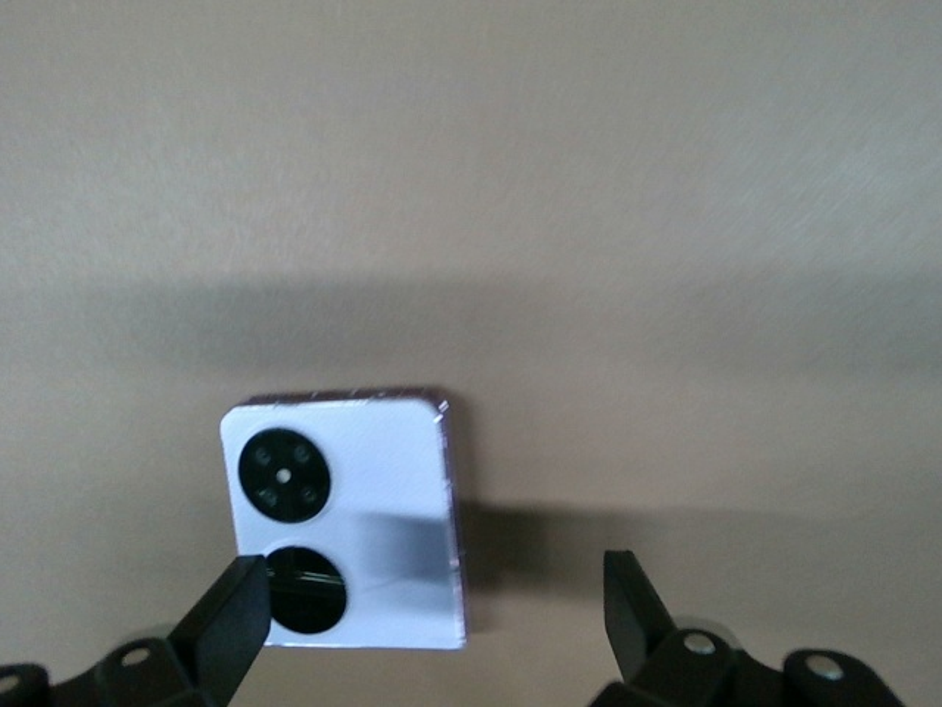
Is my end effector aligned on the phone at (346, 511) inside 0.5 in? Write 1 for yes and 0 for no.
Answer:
0
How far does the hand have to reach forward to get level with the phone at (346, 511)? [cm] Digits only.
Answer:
0.8
